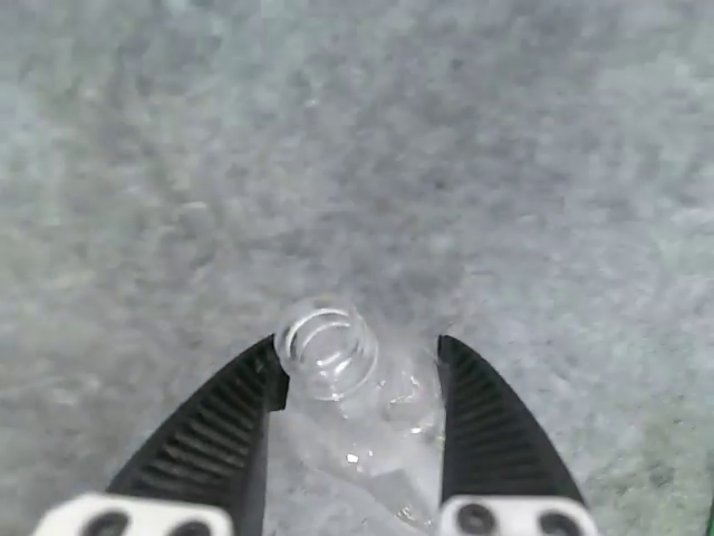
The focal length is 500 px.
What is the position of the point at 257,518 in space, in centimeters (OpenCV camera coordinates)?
(-1.9, 4.4, 8.8)

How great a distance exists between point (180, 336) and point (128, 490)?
101mm

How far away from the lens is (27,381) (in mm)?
169

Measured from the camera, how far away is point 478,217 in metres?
0.183

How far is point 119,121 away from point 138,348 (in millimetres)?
75

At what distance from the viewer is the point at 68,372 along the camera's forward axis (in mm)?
171

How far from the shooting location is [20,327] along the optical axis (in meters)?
0.165

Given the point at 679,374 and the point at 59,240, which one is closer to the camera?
the point at 59,240

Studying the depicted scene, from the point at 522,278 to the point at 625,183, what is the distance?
0.052 meters

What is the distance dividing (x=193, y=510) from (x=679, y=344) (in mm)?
206

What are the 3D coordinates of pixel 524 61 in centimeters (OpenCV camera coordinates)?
(5.4, -7.1, 17.3)

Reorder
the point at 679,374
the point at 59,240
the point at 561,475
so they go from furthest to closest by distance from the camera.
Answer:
the point at 679,374 > the point at 59,240 > the point at 561,475

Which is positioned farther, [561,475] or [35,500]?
[35,500]

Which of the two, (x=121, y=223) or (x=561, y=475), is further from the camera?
(x=121, y=223)

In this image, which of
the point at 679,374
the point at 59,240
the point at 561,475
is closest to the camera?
the point at 561,475

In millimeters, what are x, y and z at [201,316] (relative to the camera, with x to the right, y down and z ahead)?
(-57, 17, 174)

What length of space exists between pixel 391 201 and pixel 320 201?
2.5 centimetres

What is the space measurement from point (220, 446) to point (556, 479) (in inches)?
2.29

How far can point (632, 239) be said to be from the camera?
7.66 inches

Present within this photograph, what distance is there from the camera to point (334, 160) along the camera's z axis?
0.170 m

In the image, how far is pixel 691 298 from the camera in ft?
0.673

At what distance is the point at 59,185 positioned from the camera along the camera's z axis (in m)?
0.159

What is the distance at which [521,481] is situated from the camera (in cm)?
8.3
